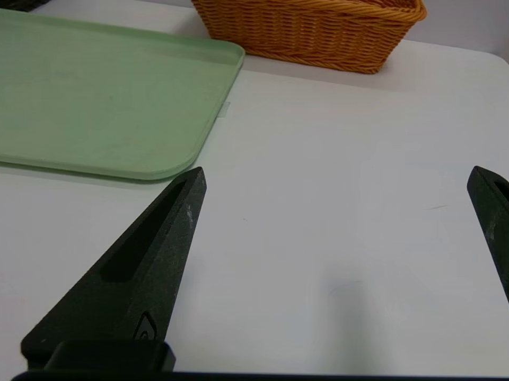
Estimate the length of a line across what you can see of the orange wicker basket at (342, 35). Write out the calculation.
True span ≈ 23.7 cm
Edge pixels: (211, 36), (403, 36)
Apparent span = 403 − 211 = 192 px
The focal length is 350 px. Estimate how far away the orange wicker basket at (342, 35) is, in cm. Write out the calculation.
Distance = focal length × true span ÷ apparent span = 350 × 23.7 ÷ 192 = 43.2 cm
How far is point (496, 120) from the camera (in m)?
0.40
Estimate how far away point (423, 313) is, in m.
0.20
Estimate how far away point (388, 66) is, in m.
0.48
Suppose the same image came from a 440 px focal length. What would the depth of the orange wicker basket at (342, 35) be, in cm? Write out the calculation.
Distance = focal length × true span ÷ apparent span = 440 × 23.7 ÷ 192 = 54.3 cm
